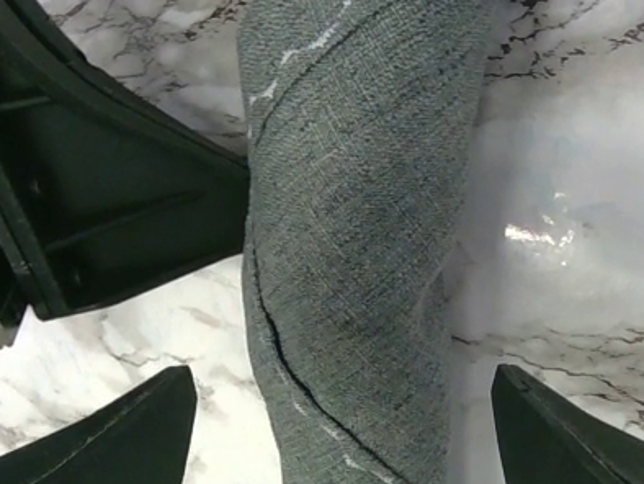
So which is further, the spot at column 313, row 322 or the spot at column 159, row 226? The spot at column 159, row 226.
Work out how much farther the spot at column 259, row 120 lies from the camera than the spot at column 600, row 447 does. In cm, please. ~8 centimetres.
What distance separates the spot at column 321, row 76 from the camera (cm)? ~15 centimetres.
